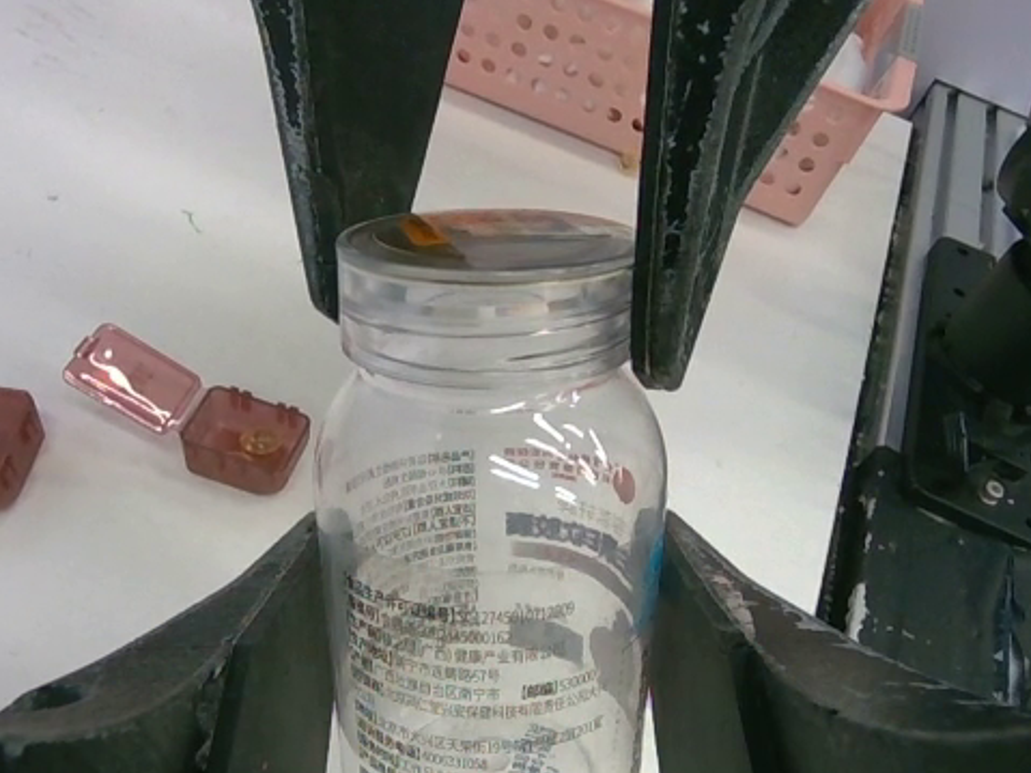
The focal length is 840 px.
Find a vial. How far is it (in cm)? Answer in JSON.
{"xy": [491, 464], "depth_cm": 9.8}
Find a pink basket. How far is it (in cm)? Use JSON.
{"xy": [545, 46], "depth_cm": 43.7}
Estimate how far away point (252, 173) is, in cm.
39.9
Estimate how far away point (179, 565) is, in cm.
27.5
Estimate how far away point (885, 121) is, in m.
0.565
